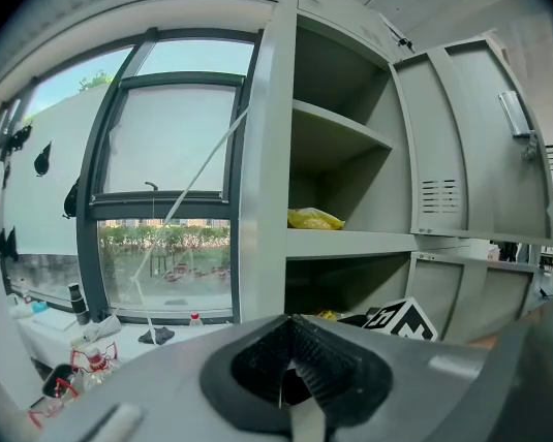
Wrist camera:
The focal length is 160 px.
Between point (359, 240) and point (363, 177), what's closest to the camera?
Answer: point (359, 240)
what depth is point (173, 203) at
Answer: around 72.6 cm
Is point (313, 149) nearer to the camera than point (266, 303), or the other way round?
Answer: point (266, 303)
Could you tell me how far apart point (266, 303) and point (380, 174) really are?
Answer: around 36.5 cm
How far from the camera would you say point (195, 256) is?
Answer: around 84.6 cm
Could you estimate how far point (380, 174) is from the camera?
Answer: around 31.7 cm
